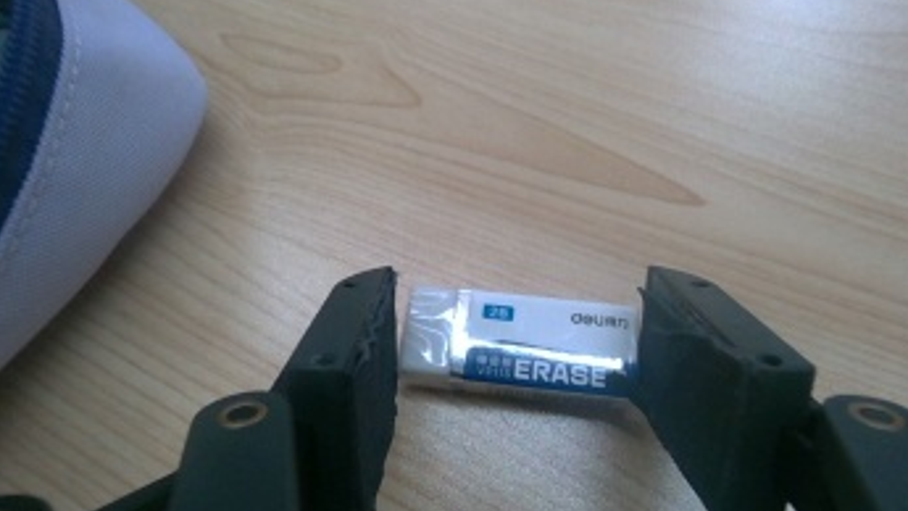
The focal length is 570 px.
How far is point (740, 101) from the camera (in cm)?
14.2
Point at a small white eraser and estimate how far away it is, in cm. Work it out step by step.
Location: (519, 346)
Edge pixels: (404, 334), (635, 351)
Span in the image = √((635 − 404)² + (351 − 334)²) = 232 px
True span ≈ 3.7 cm
Distance = focal length × true span / span in the image = 570 × 3.7 / 232 = 9.1 cm
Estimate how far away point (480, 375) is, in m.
0.094
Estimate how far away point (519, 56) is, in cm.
15.1
